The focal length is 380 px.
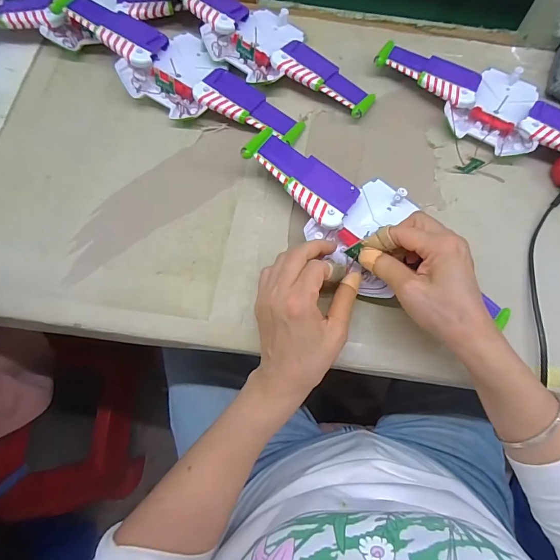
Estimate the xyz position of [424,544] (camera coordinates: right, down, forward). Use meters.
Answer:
(0.079, 0.142, 0.207)

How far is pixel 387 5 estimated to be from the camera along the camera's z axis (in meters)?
0.79

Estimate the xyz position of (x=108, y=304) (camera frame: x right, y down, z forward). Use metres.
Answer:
(-0.159, 0.021, 0.373)

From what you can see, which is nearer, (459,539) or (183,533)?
(459,539)

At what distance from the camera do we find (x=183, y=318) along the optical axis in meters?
0.37

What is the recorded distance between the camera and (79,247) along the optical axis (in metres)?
0.39

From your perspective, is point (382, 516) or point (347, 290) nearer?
point (382, 516)

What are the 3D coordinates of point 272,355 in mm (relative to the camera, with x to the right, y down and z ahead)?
(-5, 60, 313)

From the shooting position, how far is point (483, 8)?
2.426 feet

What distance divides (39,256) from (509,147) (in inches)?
19.60

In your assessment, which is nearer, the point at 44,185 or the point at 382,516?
the point at 382,516

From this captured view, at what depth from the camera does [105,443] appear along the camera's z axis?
33.65 inches

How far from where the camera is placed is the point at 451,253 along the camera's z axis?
279mm

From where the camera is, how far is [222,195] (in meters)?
0.40

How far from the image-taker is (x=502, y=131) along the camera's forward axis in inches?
15.13

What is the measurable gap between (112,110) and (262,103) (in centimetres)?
16.9

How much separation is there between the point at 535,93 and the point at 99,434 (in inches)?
37.68

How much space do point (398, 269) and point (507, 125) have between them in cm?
23.2

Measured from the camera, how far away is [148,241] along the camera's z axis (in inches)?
15.38

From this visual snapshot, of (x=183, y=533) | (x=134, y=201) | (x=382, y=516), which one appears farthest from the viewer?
(x=134, y=201)

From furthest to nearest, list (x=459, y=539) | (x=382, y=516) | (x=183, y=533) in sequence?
1. (x=183, y=533)
2. (x=382, y=516)
3. (x=459, y=539)

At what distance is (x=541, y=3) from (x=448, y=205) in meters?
0.26

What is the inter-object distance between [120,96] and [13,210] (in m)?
0.17
